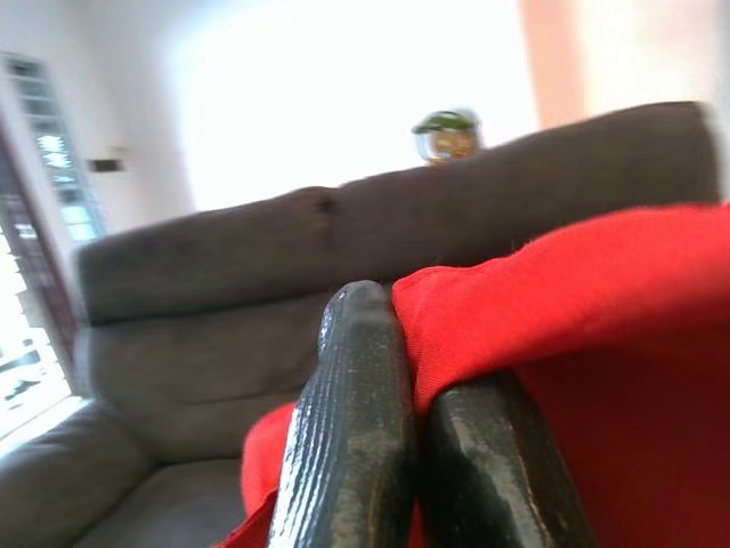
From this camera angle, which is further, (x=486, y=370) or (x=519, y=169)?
(x=519, y=169)

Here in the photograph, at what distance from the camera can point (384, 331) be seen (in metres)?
0.065

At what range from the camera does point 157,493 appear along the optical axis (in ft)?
2.952

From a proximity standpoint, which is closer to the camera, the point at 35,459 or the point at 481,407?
the point at 481,407

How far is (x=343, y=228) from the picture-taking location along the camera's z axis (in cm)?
90.9

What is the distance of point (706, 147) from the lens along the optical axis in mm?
824

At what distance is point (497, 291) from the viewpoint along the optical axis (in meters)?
0.064

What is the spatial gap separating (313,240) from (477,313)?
2.897 ft

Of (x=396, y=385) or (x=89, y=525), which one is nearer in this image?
(x=396, y=385)

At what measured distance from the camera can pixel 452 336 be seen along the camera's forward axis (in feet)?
0.203

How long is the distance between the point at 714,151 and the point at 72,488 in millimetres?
1347

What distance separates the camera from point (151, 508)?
2.818ft

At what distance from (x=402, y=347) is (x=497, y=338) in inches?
0.51

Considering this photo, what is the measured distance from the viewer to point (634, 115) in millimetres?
828

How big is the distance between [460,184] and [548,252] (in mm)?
796

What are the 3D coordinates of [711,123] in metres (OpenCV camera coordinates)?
(0.621, -0.277, 0.833)

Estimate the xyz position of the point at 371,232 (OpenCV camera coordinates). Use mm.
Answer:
(3, -83, 881)

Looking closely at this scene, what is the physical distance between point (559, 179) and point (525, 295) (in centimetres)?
82.8

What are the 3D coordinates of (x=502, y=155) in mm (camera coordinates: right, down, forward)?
(239, -216, 829)

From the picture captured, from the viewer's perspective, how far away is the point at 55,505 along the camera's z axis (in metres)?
0.839

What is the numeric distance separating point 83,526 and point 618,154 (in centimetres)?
118.1
